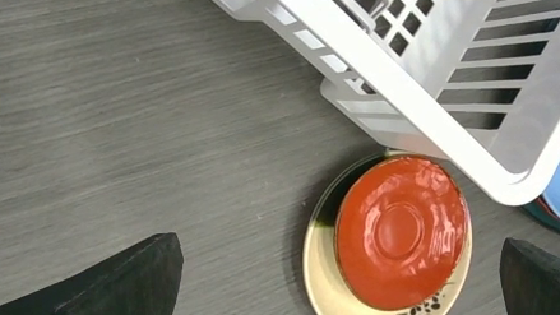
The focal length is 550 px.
Is the end effector offset to the left relative to the red saucer at pixel [402, 216]? Return a boolean.
Answer:
true
If the gripper moves 10 cm straight forward, do its fingertips overshoot the position level with the red saucer at pixel [402, 216]? Return a boolean.
Answer:
false
